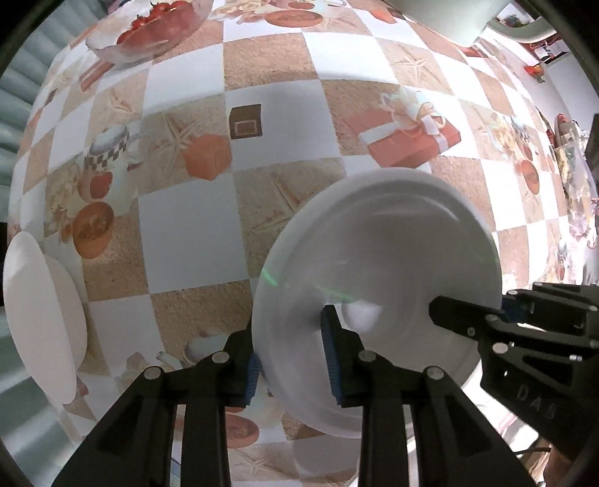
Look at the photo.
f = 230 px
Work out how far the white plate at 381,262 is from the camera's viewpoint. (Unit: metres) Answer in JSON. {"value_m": 0.125}
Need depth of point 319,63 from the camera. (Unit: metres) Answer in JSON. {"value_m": 0.125}
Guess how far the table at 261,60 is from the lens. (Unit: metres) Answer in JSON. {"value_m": 0.123}
